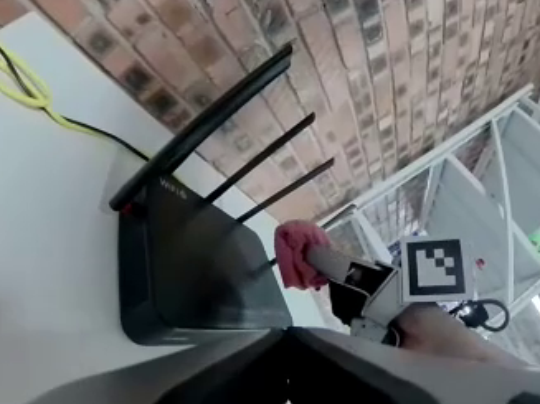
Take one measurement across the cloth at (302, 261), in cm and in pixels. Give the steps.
Real span ≈ 9.0 cm
Endpoints: (302, 220), (302, 289)
Apparent span = 289 - 220 = 69 px
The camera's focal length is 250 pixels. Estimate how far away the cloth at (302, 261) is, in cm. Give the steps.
Depth = focal length · real span / apparent span = 250 · 9.0 / 69 = 32.6 cm
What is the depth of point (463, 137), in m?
0.872
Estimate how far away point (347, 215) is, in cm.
94.7
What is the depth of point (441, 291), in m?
0.205
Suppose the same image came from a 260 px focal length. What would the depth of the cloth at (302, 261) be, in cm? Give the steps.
Depth = focal length · real span / apparent span = 260 · 9.0 / 69 = 33.9 cm
